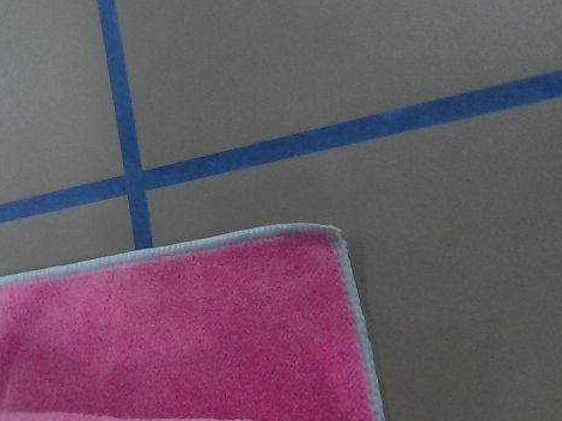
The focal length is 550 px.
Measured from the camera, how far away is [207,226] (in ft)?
0.840

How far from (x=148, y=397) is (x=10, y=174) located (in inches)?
5.52

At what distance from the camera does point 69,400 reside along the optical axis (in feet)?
0.891

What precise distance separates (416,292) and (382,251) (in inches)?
0.84

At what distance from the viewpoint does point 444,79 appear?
0.230m

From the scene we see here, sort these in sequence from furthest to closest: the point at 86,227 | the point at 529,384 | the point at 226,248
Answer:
the point at 86,227, the point at 226,248, the point at 529,384

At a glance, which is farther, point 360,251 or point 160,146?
point 160,146

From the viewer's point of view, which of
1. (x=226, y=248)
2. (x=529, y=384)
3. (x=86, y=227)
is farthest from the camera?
(x=86, y=227)

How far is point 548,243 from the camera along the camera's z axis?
0.218 m

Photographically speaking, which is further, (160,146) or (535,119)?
(160,146)

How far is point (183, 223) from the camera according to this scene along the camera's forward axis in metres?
0.259

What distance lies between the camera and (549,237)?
0.218 m

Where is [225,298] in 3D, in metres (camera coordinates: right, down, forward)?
(-0.025, 0.040, 0.251)

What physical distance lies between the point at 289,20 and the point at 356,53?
0.114 ft

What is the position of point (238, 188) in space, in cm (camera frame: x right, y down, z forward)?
(-2.0, -1.0, 25.3)

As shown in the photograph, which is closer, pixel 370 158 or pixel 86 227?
pixel 370 158

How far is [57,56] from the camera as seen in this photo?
28.3 cm

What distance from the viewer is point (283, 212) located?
9.70 inches

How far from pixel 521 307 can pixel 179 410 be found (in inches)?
6.05

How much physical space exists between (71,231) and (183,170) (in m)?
0.070

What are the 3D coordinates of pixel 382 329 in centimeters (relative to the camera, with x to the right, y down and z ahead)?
(4.2, 4.9, 23.3)

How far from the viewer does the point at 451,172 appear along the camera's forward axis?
228 mm
